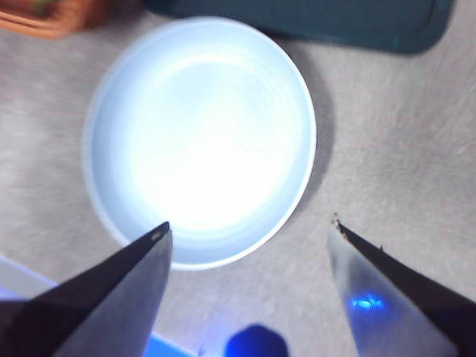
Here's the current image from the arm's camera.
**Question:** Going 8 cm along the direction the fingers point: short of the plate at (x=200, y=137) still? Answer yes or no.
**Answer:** Yes

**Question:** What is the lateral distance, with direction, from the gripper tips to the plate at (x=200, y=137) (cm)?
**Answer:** left 4.3

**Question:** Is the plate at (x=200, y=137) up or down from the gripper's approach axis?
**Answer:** down

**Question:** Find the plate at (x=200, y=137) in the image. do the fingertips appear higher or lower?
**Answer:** Lower

